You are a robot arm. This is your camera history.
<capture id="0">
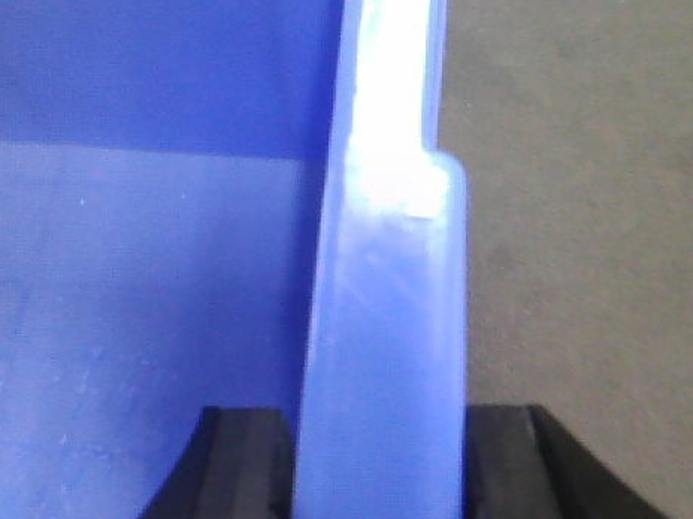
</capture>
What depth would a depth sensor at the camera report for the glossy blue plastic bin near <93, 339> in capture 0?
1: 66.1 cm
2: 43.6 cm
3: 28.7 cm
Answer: 3
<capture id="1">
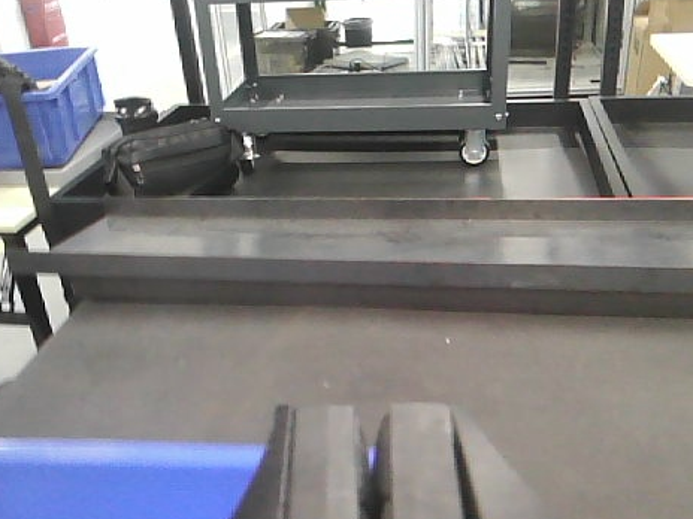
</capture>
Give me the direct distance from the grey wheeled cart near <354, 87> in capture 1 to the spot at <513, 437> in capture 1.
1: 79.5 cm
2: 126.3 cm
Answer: 2
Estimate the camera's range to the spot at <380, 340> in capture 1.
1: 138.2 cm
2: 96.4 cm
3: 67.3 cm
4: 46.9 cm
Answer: 2
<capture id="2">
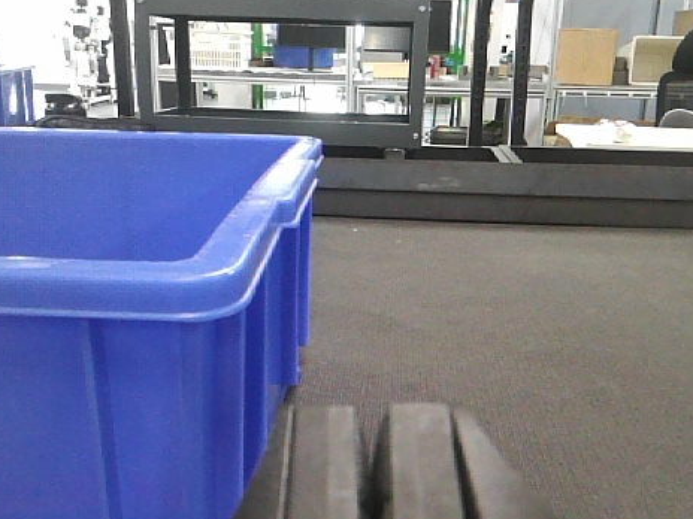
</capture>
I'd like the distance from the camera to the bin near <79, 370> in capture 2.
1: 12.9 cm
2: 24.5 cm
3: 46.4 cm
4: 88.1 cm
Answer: 2
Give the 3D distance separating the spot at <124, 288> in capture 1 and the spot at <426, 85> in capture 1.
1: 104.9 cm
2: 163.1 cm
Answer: 1
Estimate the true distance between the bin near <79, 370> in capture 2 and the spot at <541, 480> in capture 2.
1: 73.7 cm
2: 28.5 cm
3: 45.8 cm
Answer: 2
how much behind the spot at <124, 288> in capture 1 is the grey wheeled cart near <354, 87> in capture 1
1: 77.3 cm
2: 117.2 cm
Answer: 1
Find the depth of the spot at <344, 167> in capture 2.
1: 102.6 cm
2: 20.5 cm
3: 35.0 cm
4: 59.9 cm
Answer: 1
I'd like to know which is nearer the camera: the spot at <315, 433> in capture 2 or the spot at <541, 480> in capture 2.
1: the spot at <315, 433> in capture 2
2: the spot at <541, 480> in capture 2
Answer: 1
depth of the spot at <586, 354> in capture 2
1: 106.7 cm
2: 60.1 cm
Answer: 2
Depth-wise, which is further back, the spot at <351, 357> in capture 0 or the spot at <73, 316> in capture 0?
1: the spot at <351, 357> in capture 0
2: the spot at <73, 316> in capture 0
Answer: 2
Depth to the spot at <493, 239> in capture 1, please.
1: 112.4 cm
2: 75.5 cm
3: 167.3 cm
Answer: 1
